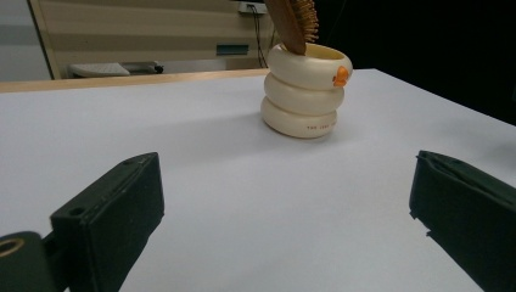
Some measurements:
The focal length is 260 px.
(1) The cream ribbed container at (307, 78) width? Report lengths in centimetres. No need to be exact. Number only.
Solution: 10
